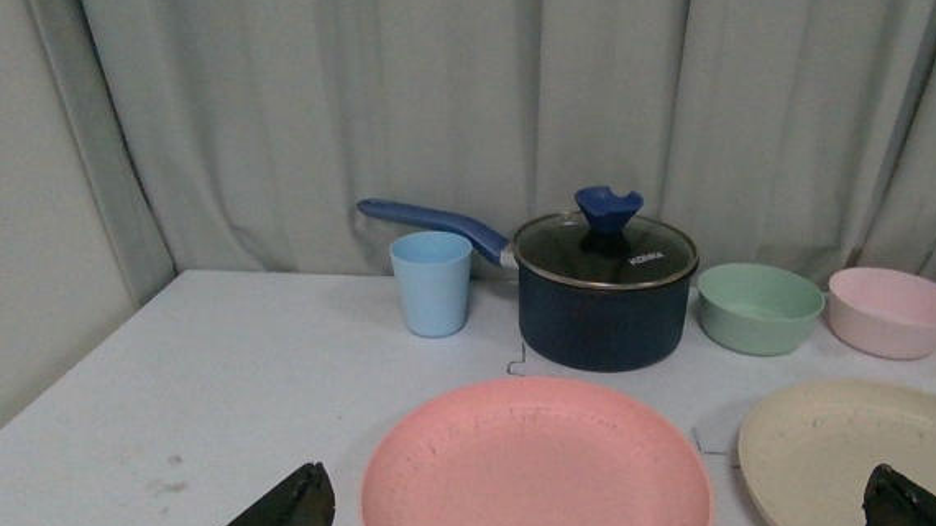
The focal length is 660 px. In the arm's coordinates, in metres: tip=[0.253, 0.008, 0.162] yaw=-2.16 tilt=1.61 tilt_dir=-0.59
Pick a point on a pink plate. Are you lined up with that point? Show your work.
Pink plate: at (539, 503)
Going straight down, the gripper lands: below the picture
Offset right in the picture ≈ 0.010 m
Offset up in the picture ≈ 0.258 m
Picture right, in the arm's axes = (cos(yaw), sin(yaw)) = (cos(-2.16), sin(-2.16)) = (-0.556, -0.831)
Picture up, in the arm's axes = (-sin(yaw), cos(yaw)) = (0.831, -0.556)
Move = offset right × picture right + offset up × picture up = 0.010 × (-0.556, -0.831) + 0.258 × (0.831, -0.556) = (0.209, -0.152) m
New position = tip + move = (0.253, 0.008) + (0.209, -0.152) = (0.462, -0.144) m
Distance to move = √(0.209² + (-0.152)²) = 0.258 m
Lined up (within 0.02 m)? 0.258 ≥ 0.02, so no
